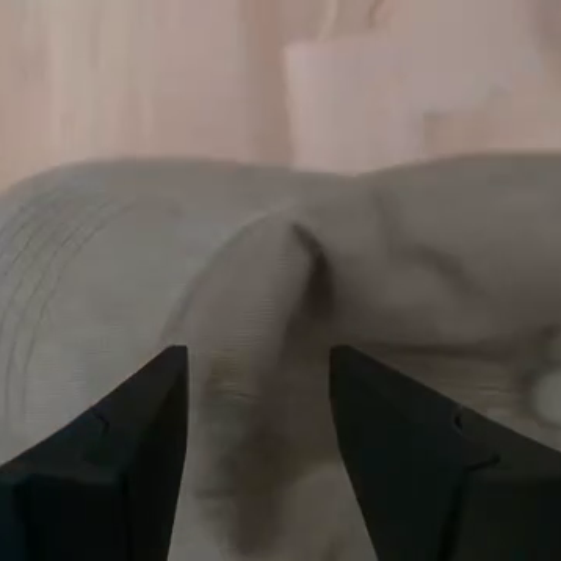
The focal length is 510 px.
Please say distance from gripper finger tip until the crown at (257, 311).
roughly 16 mm
